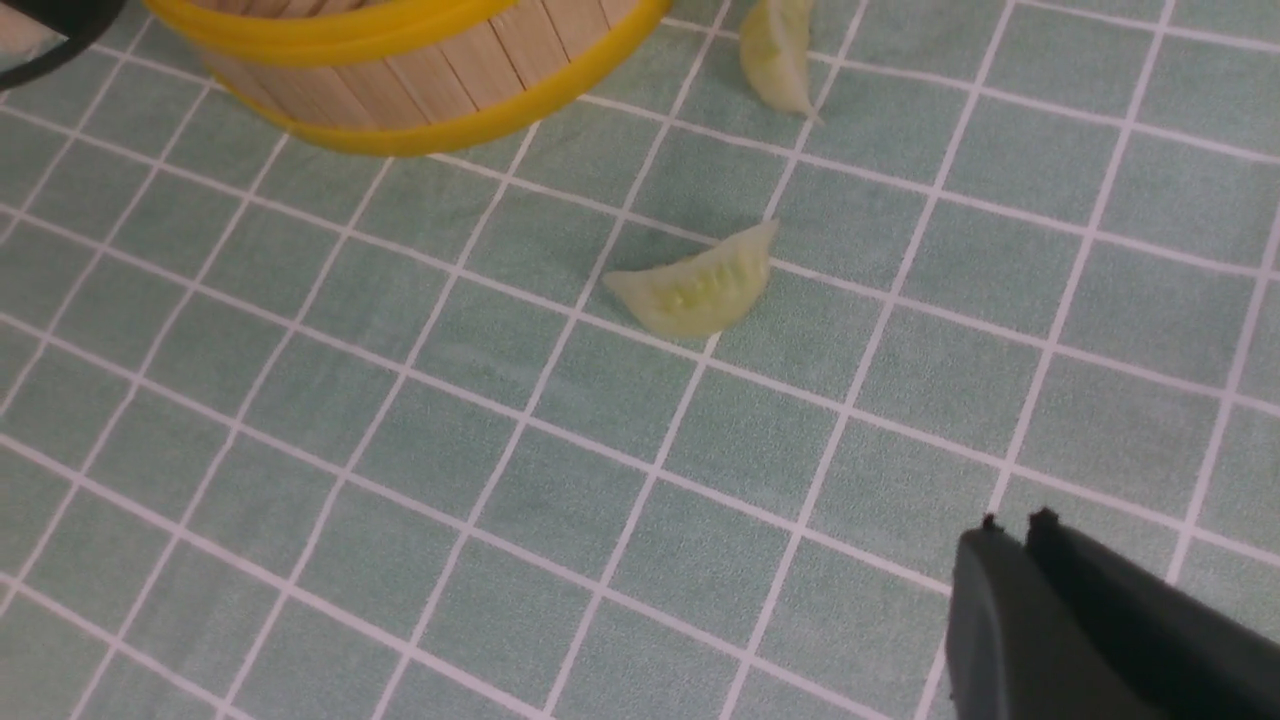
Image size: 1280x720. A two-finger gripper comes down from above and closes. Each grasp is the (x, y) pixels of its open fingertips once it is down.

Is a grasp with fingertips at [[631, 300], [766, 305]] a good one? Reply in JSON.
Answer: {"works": false, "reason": "slips"}

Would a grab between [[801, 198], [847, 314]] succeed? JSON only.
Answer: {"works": false, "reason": "misses"}

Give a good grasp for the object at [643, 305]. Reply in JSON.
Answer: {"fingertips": [[697, 223], [728, 377]]}

